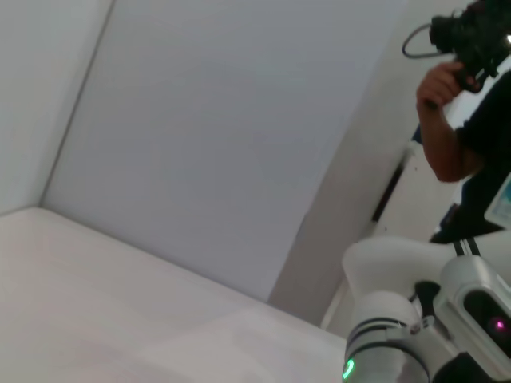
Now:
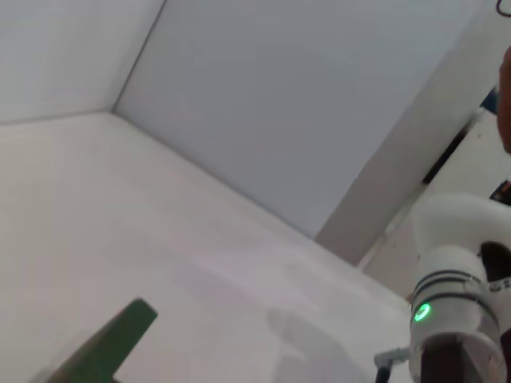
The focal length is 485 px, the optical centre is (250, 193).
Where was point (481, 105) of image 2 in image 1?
[412, 139]
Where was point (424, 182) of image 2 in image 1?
[373, 220]
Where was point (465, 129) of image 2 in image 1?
[401, 164]
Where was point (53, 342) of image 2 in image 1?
out of view
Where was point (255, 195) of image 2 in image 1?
[198, 267]
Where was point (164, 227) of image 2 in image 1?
[98, 322]
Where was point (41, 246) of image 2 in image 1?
out of view
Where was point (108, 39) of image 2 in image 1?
[21, 137]
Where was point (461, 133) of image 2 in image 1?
[399, 168]
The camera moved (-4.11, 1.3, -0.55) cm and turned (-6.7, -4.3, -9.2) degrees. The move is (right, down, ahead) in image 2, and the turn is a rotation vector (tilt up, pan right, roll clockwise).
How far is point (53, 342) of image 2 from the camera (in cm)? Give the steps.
Same point in image 1: out of view, so can't triangulate
Depth by eye ≈ 33.2 cm
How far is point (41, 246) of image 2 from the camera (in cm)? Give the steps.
Same point in image 1: out of view, so can't triangulate
Depth by eye ≈ 41.3 cm
